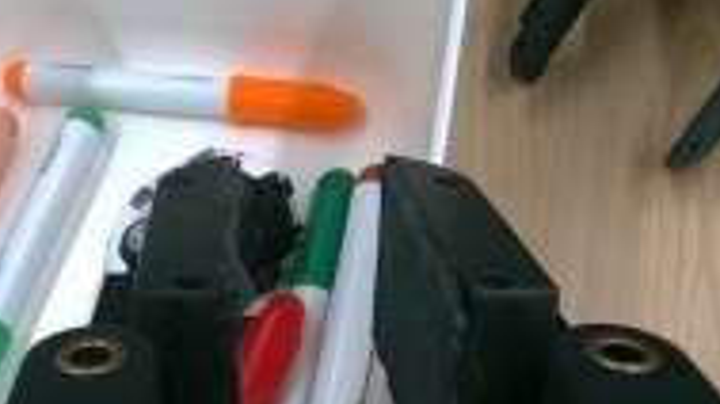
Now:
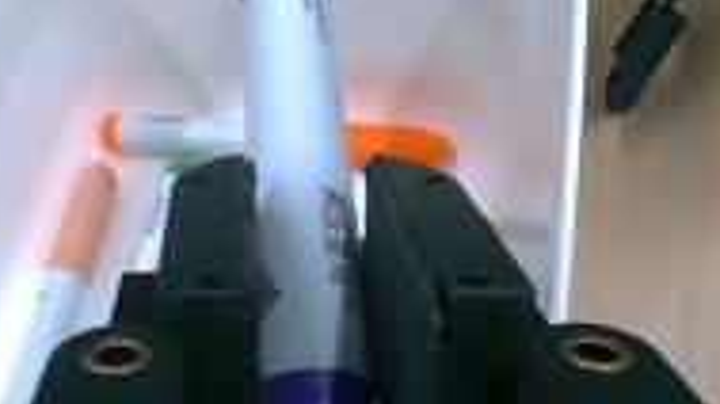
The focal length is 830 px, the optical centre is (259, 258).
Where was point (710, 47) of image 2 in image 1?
[615, 27]
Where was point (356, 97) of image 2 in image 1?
[267, 53]
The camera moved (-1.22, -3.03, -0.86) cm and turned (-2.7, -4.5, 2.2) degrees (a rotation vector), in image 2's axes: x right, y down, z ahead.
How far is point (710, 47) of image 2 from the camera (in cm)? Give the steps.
Same point in image 1: (615, 27)
Lens distortion: small
Without the rotation = (615, 27) rotated by (2.7, 4.5, -2.2) degrees = (691, -41)
Shift in y = -41 - 47 = -88 px
Pixels from centre = -41 - 258 = -299 px
Depth = (focal length * move down - pixels from centre * move ahead) / shift = (830 * (-3.03) - (-299) * (-0.86)) / (-88) = (-2514.9 - 257.14) / (-88) = -2772.04 / (-88) = 31.5 cm
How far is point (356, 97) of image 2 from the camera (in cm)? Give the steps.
Same point in image 1: (267, 53)
Lens distortion: small
Without the rotation = (267, 53) rotated by (2.7, 4.5, -2.2) degrees = (324, 9)
Shift in y = 9 - 97 = -88 px
Pixels from centre = 9 - 258 = -249 px
Depth = (focal length * move down - pixels from centre * move ahead) / shift = (830 * (-3.03) - (-249) * (-0.86)) / (-88) = (-2514.9 - 214.14) / (-88) = -2729.04 / (-88) = 31.0 cm
